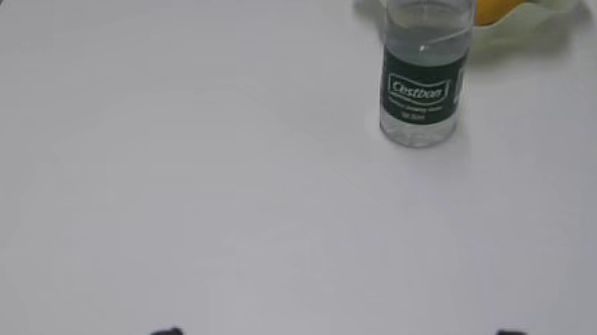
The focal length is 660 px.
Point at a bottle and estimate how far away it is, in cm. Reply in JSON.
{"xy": [431, 3], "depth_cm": 40.2}
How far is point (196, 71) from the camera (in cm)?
55.3
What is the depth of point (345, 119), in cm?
51.0
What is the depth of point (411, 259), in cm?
41.5
